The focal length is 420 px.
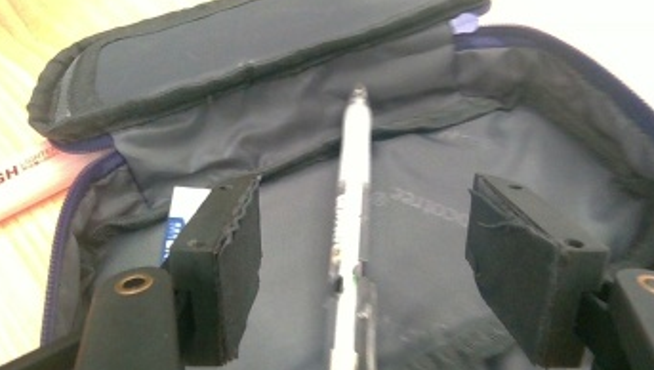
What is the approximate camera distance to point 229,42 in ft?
0.644

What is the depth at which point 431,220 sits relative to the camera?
0.159 metres

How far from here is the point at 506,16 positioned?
238 mm

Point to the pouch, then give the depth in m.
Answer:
(515, 143), 0.176 m

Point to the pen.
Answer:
(351, 239)

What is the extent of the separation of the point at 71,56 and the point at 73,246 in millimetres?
132

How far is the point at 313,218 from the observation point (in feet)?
0.538

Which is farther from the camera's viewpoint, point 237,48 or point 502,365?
point 237,48

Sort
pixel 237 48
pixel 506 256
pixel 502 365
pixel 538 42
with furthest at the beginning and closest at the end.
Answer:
pixel 237 48 > pixel 538 42 > pixel 502 365 > pixel 506 256

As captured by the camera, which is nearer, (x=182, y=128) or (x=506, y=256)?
(x=506, y=256)

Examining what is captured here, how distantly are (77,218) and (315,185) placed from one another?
8.8 cm

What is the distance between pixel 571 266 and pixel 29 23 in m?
0.320

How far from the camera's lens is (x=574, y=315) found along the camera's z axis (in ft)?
0.232

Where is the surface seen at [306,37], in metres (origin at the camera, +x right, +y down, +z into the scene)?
(-0.009, -0.066, 0.183)

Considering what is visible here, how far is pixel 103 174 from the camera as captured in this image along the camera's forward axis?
6.38 inches

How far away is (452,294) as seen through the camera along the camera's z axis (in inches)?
5.55

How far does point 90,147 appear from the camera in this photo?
0.554 ft

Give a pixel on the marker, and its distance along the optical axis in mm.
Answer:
[2, 189], 174 mm

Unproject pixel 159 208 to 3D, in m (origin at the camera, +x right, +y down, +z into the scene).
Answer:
(-0.068, 0.010, 0.167)
